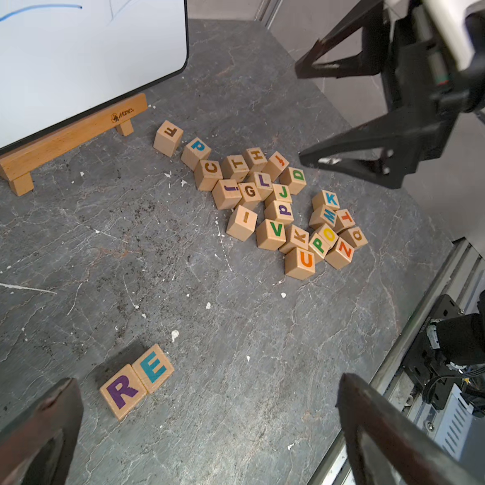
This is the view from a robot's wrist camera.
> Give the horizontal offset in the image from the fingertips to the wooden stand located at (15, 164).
left by 18.4 cm
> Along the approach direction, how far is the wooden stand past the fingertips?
about 20.2 cm
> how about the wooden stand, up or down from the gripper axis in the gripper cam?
up
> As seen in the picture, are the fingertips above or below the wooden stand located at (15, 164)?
below
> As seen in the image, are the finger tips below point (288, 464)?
no
